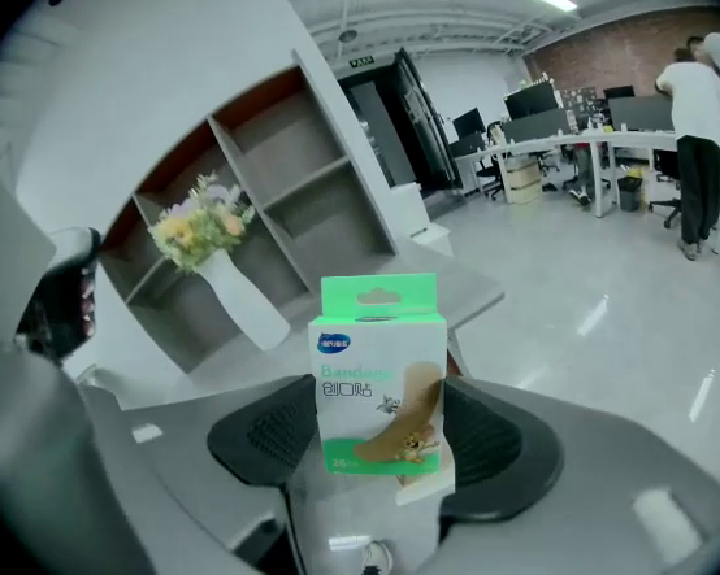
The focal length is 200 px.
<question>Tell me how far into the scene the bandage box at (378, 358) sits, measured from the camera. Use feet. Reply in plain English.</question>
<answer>The camera is 0.3 ft from the bandage box at (378, 358).</answer>
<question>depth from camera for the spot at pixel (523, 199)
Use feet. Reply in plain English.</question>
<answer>Estimated at 6.1 ft.</answer>
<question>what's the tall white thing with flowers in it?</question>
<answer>A vase</answer>
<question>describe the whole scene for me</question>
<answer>A gripper with black fingertips holds a small green and white box in an office. To the left is a grey shelving unit with a white vase of flowers in front of it. In the background there are desks with monitors, office chairs, and people standing at the right by a brick wall.</answer>
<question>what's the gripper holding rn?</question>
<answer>A green and white box of bandages</answer>
